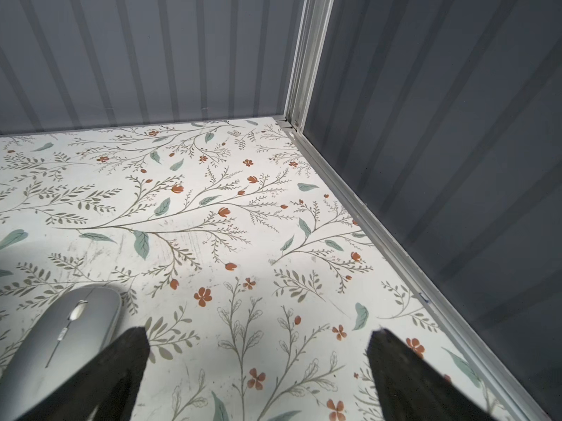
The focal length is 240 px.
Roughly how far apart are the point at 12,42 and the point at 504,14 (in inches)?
22.39

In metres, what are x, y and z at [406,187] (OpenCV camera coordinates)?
(0.172, -0.031, 0.344)

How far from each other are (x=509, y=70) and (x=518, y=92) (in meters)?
0.020

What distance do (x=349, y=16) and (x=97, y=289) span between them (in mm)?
467

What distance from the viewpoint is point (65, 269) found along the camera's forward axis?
0.703 ft

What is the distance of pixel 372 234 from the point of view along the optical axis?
350mm

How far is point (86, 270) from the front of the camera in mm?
218

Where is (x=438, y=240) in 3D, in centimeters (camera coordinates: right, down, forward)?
(19.7, 3.5, 31.8)

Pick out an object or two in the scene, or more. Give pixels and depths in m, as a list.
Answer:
- silver mouse [61, 343]: 0.158 m

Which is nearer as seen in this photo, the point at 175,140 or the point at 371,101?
the point at 371,101

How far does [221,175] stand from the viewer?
1.152ft

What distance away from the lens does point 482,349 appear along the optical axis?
26.1 centimetres

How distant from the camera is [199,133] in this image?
1.377ft

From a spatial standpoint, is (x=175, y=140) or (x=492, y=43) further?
(x=175, y=140)

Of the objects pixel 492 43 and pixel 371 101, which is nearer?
pixel 492 43

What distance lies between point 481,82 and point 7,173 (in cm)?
56.1

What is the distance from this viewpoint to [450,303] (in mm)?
319

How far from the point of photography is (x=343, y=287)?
263mm
